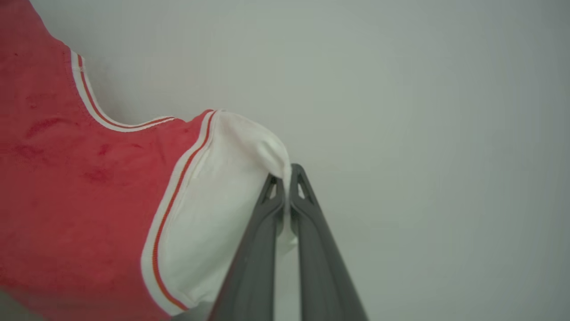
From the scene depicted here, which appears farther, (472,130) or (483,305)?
(483,305)

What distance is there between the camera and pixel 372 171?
25.9 cm

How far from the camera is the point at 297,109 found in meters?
0.247

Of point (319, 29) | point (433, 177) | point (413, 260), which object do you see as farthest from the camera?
point (413, 260)

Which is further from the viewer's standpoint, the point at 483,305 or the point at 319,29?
the point at 483,305

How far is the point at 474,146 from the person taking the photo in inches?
9.34

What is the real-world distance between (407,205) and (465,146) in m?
0.093

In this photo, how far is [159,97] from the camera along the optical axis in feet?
0.876

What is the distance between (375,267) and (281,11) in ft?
1.135

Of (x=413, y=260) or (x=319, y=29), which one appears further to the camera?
(x=413, y=260)

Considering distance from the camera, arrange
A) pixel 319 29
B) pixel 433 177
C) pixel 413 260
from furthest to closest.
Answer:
pixel 413 260 > pixel 433 177 > pixel 319 29

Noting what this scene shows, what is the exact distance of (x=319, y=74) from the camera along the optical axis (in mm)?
232

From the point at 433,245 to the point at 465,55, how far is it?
0.763 ft

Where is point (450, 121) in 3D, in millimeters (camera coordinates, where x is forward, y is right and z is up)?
(233, 183, 40)

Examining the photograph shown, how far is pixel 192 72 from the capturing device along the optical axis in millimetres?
250

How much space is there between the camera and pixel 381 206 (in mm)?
273

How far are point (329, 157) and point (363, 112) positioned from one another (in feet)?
0.209

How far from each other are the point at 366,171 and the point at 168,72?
0.867 ft

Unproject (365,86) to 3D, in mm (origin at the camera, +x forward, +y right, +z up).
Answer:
(233, 88, 77)

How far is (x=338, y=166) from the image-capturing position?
26.3 cm

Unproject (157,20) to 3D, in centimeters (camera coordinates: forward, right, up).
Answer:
(23.6, -14.1, 15.4)

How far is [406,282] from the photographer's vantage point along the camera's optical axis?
1.020ft

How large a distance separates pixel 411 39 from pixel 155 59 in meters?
0.283
